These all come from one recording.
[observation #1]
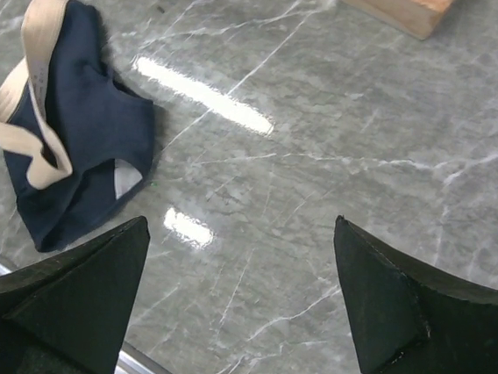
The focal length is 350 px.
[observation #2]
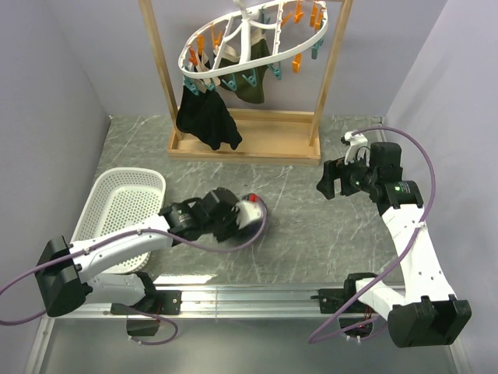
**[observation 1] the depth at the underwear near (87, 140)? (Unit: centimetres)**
39.3

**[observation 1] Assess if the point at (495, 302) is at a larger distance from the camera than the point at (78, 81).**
nope

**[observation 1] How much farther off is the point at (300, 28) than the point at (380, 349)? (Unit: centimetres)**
26.4

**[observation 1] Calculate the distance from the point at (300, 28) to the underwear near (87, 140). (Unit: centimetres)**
26.7

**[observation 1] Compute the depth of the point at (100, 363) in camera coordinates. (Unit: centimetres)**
10.5

